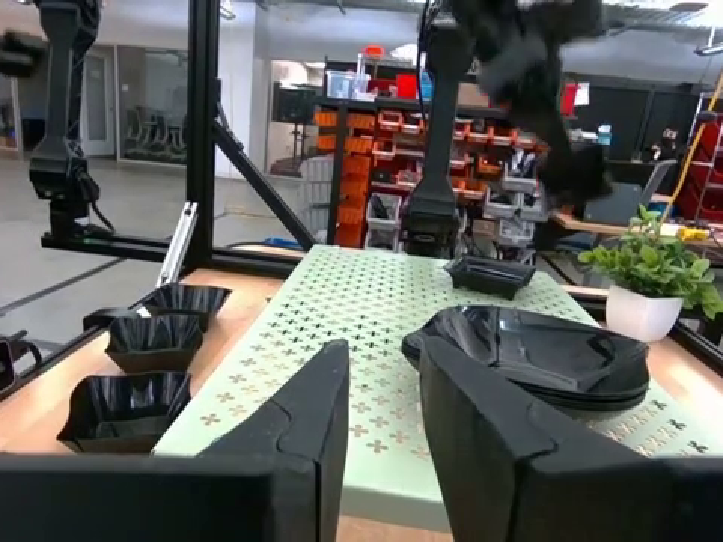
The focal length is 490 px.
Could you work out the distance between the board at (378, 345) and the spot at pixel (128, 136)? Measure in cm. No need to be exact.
521 cm

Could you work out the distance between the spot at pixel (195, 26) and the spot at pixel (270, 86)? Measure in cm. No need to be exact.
440 cm

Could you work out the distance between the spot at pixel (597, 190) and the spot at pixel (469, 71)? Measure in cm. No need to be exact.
38 cm

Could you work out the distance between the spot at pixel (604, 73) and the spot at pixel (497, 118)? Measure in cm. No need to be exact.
287 cm

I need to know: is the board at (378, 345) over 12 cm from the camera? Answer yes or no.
Yes

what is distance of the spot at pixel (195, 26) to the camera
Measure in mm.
703 mm

